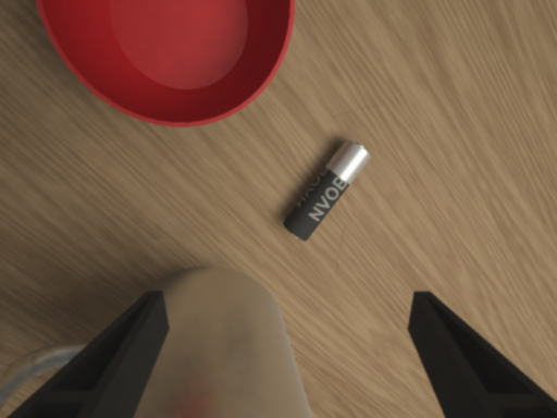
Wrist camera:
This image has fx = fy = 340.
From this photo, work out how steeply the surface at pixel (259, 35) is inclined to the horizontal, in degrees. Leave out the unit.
57
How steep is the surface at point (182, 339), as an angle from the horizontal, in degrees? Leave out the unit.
90
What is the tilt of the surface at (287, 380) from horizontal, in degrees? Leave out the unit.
90
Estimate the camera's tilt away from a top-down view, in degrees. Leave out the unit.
21
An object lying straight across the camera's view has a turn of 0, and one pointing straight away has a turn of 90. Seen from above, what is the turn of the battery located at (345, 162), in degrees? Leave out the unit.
53
